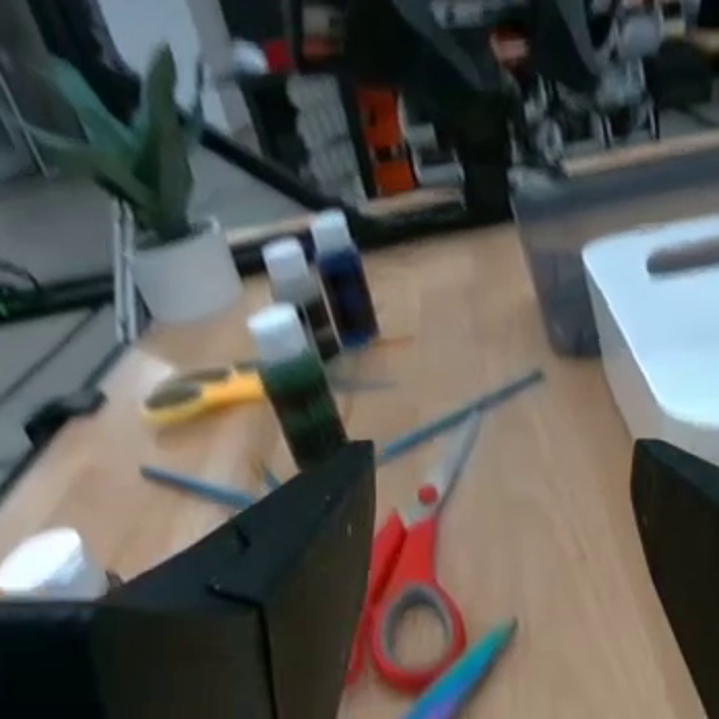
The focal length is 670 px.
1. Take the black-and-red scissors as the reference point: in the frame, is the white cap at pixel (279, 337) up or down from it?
up
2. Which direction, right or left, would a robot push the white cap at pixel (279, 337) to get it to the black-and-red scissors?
right
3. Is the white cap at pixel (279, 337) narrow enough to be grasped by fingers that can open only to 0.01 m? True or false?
False.
